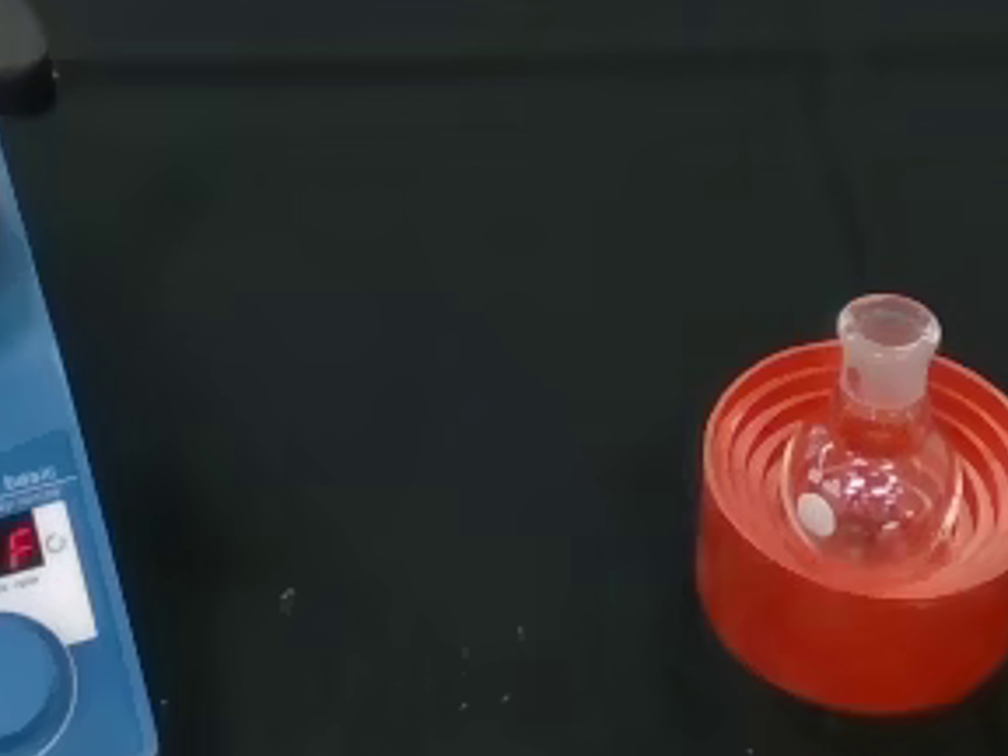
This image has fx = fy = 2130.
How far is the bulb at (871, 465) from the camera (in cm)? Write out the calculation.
Physical size ≈ 7.3 cm
Endpoints: (871, 299), (871, 568)
Size in pixels = 568 - 299 = 269 px
Distance = focal length · physical size / size in pixels = 2130 · 7.3 / 269 = 57.8 cm
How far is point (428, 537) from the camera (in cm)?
63.4
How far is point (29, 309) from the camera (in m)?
0.623
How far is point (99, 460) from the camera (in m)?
0.657
